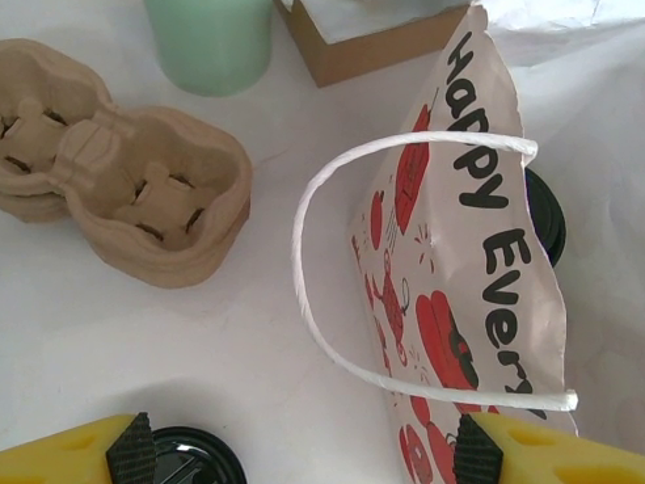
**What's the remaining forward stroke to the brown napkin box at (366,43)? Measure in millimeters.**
402 mm.

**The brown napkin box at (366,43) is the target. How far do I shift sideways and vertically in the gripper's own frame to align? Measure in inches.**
2.2 in right, then 1.5 in up.

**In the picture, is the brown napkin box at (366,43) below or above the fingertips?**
Above.

